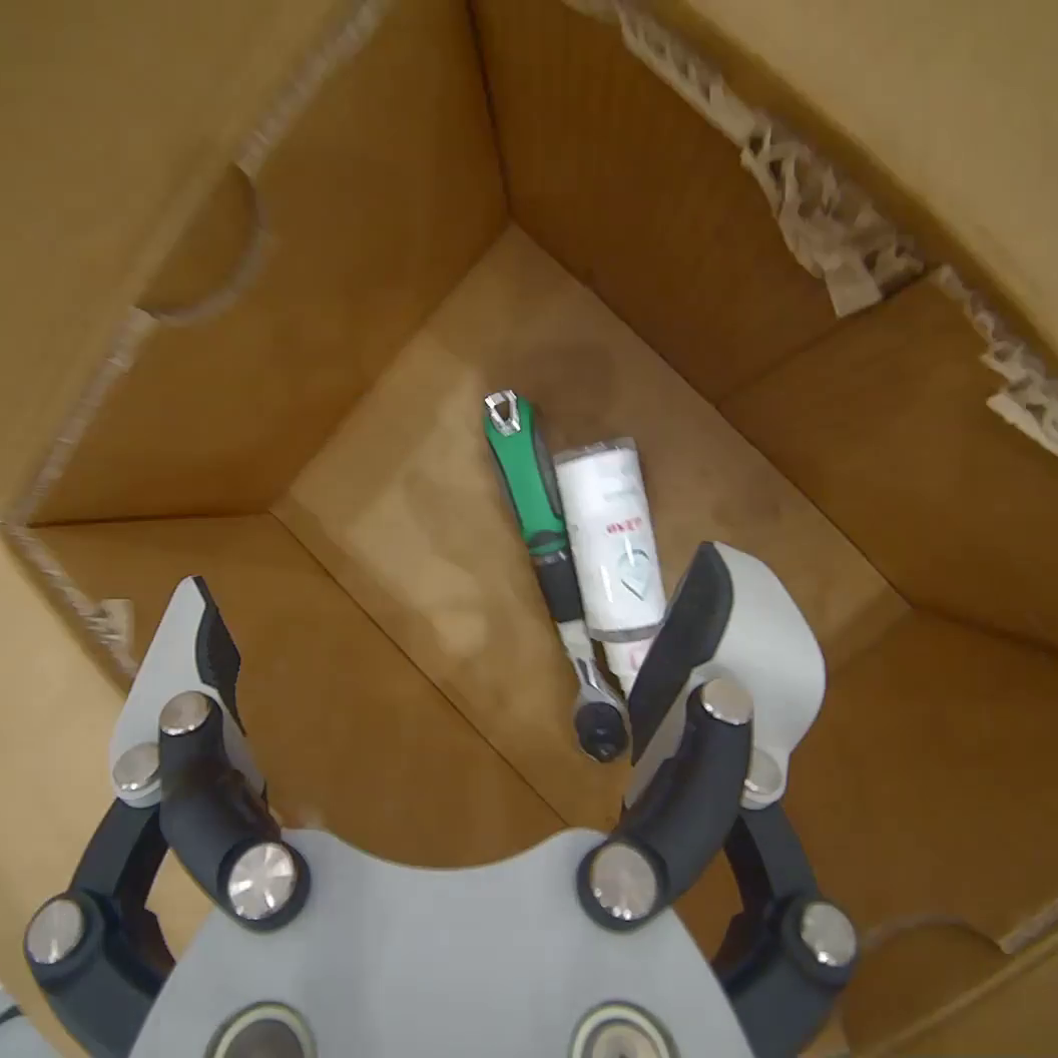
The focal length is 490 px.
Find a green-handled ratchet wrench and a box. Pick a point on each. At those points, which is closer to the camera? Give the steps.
Green-handled ratchet wrench: pixel (523, 461), depth: about 25.5 cm
Box: pixel (188, 292), depth: about 15.7 cm
Depths: 15.7 < 25.5
Answer: box
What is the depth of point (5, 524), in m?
0.17
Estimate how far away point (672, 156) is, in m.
0.14
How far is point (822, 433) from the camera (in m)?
0.20
